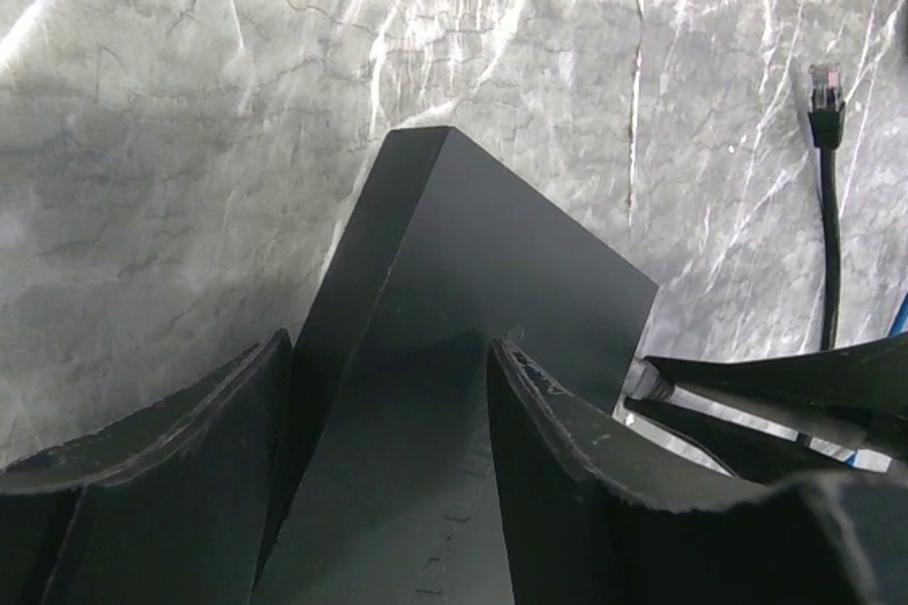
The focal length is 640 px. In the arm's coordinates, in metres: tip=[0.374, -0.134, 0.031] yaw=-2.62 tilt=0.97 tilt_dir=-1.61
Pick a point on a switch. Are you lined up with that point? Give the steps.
Switch: pixel (454, 273)
Spot straight below the gripper: (386, 352)
Error right in the picture: about 0.015 m
Error up in the picture: about 0.018 m
Picture right, in the arm's axes = (cos(yaw), sin(yaw)) = (cos(-2.62), sin(-2.62)) = (-0.867, -0.498)
Picture up, in the arm's axes = (-sin(yaw), cos(yaw)) = (0.498, -0.867)
Move = error right * picture right + error up * picture up = 0.015 * (-0.867, -0.498) + 0.018 * (0.498, -0.867) = (-0.004, -0.023) m
Target = tip + move = (0.374, -0.134) + (-0.004, -0.023) = (0.370, -0.157) m
Distance to move = sqrt((-0.004)^2 + (-0.023)^2) = 0.023 m
Lined up (within 0.02 m)? 0.023 >= 0.02, so no
